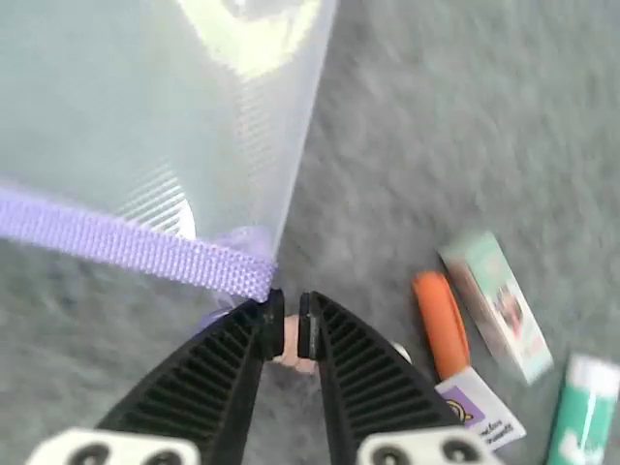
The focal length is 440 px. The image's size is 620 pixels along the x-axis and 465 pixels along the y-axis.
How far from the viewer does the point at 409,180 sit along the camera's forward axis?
17.4cm

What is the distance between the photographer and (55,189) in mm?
128

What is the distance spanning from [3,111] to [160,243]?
0.064 m

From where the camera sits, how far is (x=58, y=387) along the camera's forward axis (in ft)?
0.447

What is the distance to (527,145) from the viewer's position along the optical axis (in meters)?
0.192

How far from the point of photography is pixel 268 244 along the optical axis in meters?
0.148

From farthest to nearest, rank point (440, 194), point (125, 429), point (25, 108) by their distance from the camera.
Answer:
point (440, 194)
point (25, 108)
point (125, 429)

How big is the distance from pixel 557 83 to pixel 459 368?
0.436 ft

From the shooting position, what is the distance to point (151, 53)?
0.142 meters

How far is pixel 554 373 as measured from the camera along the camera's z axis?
198 millimetres

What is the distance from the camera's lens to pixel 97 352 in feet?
0.458

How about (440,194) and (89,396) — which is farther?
(440,194)

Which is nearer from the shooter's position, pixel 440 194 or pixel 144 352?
pixel 144 352

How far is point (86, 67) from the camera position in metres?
0.137

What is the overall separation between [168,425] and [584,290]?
0.637 ft

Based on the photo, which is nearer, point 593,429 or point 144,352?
point 144,352

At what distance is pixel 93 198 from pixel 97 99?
0.032 metres

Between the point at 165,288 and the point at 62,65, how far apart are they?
0.076 meters

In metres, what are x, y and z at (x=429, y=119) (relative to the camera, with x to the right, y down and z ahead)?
(0.044, -0.046, 0.176)

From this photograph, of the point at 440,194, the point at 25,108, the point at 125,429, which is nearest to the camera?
the point at 125,429

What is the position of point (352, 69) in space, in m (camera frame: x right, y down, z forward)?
(0.012, -0.062, 0.165)

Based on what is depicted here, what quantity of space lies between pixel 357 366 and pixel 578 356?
0.148 metres

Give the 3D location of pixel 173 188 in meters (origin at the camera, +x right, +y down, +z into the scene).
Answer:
(-0.046, -0.014, 0.138)
